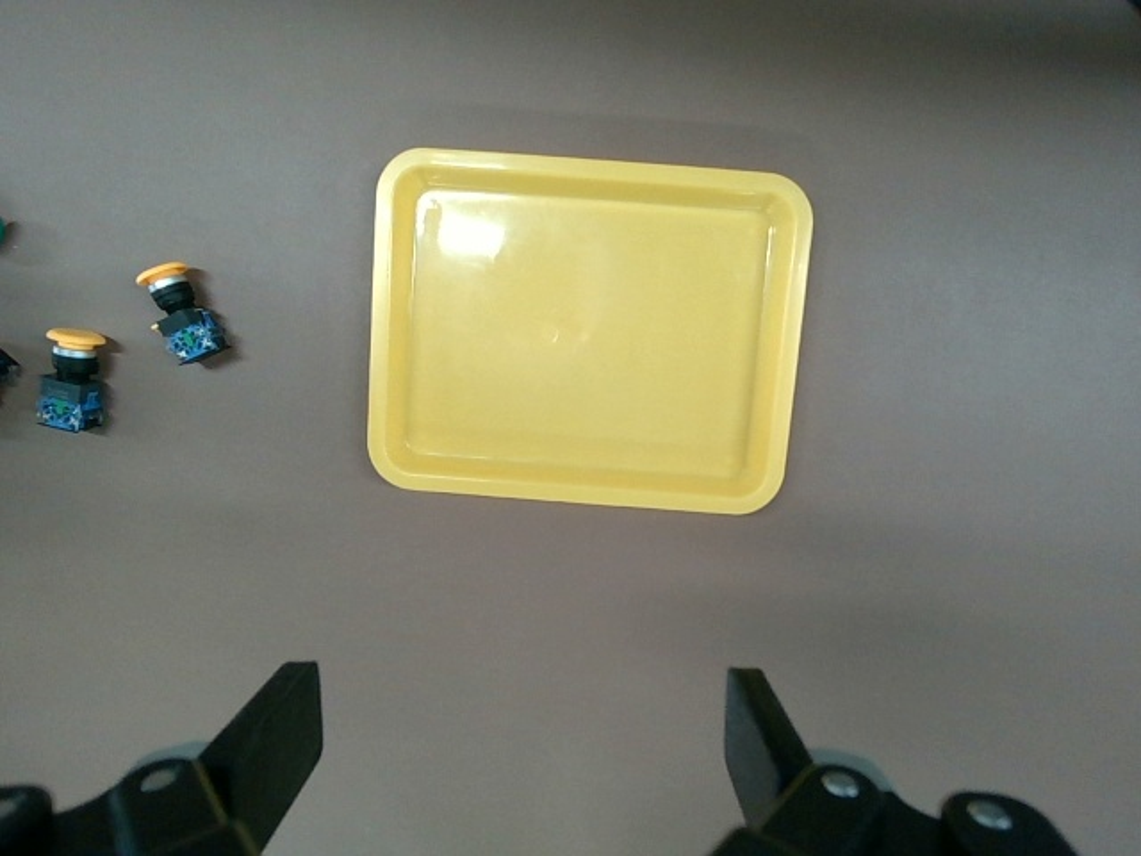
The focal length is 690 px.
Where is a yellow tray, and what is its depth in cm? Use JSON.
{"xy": [589, 320], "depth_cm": 56.3}
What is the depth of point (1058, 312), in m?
0.55
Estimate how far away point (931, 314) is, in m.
0.56
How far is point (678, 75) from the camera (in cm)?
53.7
